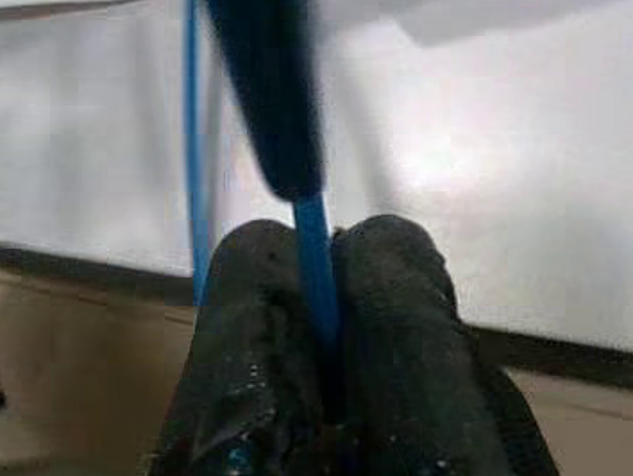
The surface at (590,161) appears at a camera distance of 13.4 cm.
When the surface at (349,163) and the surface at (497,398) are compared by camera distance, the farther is the surface at (349,163).
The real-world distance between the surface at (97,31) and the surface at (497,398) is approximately 18.5 cm.
